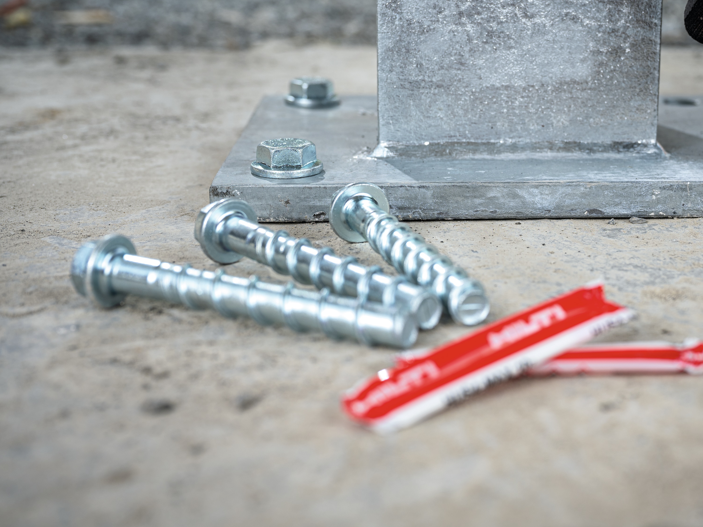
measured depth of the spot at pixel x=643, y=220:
535 mm
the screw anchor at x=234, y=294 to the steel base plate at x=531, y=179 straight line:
148 mm
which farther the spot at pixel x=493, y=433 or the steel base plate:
the steel base plate
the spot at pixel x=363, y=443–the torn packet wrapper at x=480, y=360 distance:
43 mm
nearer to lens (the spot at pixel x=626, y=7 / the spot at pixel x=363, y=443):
the spot at pixel x=363, y=443
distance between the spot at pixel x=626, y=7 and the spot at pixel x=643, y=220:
97 mm
